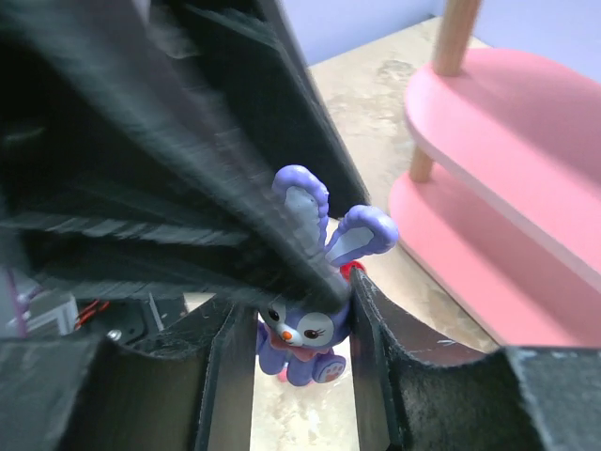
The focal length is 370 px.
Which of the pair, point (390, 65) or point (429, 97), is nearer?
point (429, 97)

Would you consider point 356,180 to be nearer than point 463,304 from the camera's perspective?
Yes

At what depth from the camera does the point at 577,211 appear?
0.880ft

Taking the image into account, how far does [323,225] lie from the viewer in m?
0.116

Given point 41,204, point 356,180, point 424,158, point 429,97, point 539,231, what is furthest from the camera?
point 424,158

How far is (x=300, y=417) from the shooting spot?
1.231ft

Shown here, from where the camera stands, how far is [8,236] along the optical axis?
7.7cm

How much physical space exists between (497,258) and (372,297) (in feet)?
1.263

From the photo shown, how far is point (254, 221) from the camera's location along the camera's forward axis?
77 mm

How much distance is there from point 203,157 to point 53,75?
1.09 inches

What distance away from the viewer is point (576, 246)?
25.4 centimetres

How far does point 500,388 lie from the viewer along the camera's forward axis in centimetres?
3.2

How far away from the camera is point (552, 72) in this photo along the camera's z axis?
355 mm

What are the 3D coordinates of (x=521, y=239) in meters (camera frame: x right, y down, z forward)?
(0.259, 0.009, 0.444)

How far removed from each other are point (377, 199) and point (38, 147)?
0.482 meters

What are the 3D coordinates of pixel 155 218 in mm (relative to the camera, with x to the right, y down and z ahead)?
(-32, -3, 78)

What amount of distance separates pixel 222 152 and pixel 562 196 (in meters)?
0.295

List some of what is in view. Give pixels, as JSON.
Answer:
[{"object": "bunny", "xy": [302, 329]}]
